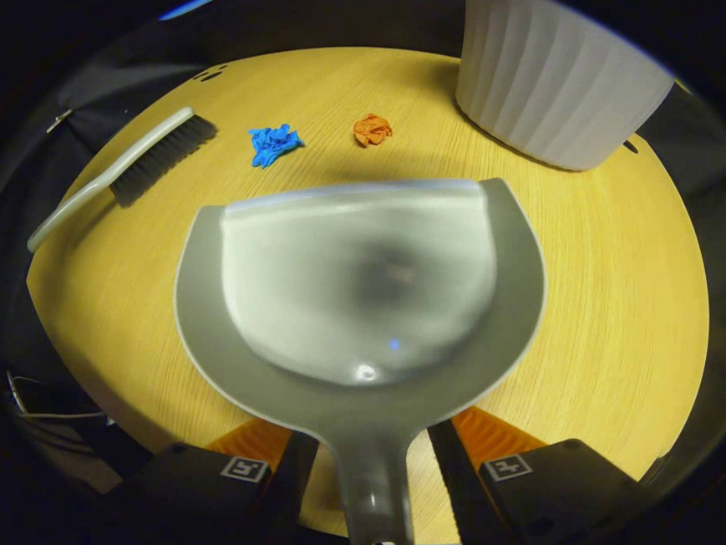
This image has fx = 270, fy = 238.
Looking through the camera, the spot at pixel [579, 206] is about 17.6 cm away.
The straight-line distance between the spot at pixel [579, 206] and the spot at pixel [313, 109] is 29.1 cm.
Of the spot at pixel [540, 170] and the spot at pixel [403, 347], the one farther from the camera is the spot at pixel [540, 170].
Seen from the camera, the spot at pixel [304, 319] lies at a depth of 15.9 cm.
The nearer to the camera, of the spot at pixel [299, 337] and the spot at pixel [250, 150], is the spot at pixel [299, 337].
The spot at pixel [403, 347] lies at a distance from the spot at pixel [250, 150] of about 23.9 cm.
